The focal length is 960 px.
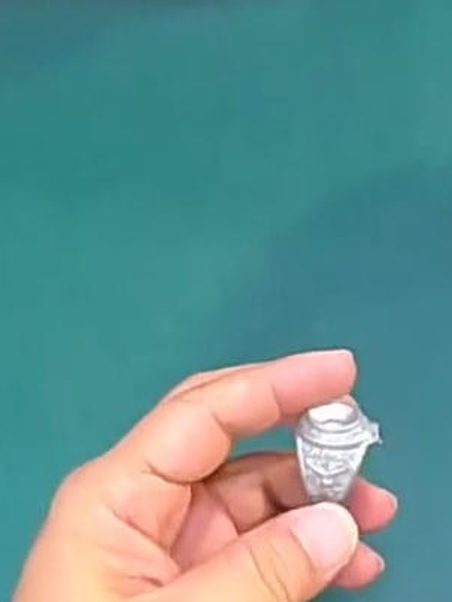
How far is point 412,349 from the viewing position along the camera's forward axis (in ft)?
1.20

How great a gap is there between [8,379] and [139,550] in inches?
6.21

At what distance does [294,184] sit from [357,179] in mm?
26

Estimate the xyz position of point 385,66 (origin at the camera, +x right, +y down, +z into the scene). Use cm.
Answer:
(7.2, -10.6, 43.2)

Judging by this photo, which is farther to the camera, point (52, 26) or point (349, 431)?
point (52, 26)

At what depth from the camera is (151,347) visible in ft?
1.25

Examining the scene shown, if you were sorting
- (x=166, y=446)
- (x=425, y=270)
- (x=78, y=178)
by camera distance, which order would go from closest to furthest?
(x=166, y=446) < (x=425, y=270) < (x=78, y=178)

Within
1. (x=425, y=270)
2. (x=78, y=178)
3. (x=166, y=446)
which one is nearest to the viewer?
(x=166, y=446)

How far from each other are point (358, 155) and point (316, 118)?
0.03 metres

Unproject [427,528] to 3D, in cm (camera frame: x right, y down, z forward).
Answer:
(6.9, 7.8, 33.5)

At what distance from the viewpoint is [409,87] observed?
0.43 m

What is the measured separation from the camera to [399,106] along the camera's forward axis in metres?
0.42

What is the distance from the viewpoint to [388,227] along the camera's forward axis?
391 millimetres

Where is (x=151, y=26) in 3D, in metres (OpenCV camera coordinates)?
(-0.035, -0.129, 0.449)

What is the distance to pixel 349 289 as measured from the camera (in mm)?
381

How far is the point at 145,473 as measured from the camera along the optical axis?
0.24m

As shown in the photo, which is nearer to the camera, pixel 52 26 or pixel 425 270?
pixel 425 270

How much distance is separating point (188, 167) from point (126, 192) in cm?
2.9

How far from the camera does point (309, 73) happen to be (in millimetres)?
431

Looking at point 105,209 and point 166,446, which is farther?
point 105,209

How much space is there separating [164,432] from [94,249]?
175mm

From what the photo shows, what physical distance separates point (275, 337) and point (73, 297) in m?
0.09

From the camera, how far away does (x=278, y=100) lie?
1.390ft
